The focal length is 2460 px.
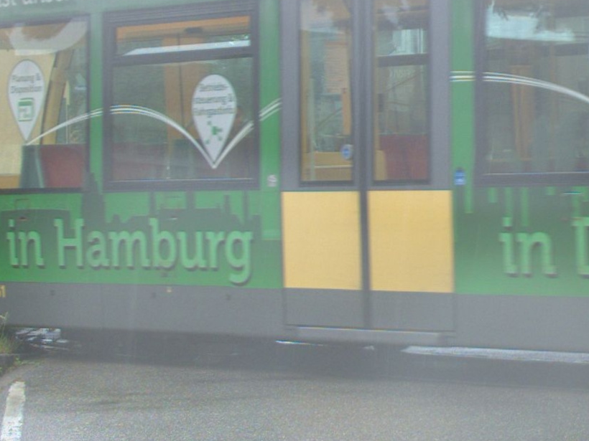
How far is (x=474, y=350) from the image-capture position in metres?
15.1

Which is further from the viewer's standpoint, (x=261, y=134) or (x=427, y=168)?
(x=261, y=134)

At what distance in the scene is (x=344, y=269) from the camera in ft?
52.5

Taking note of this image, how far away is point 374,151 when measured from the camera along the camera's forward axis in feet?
55.3

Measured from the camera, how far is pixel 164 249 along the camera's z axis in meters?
17.3

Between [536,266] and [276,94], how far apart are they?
2594 millimetres

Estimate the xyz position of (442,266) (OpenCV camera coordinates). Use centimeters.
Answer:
(92, 28, 1532)

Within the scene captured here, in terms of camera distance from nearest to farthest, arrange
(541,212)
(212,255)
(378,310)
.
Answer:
1. (541,212)
2. (378,310)
3. (212,255)

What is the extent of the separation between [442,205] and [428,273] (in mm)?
437

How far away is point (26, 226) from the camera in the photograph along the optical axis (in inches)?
726

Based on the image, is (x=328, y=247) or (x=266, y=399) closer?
(x=266, y=399)

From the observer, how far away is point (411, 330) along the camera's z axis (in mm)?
15597

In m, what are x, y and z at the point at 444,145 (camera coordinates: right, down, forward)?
(0.93, -0.46, 15.20)

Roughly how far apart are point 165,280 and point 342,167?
1.59m

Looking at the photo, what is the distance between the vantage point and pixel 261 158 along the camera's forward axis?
53.9ft

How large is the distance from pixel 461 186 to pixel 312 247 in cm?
137

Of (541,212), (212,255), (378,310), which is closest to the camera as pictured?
(541,212)

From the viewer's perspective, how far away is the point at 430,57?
603 inches

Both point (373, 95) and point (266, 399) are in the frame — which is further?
point (373, 95)

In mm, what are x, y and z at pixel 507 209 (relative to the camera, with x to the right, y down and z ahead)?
(1294, -63, 14912)

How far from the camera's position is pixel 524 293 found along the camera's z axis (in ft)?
48.5

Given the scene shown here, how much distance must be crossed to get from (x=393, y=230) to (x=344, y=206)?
467 mm

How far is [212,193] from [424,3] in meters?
2.30
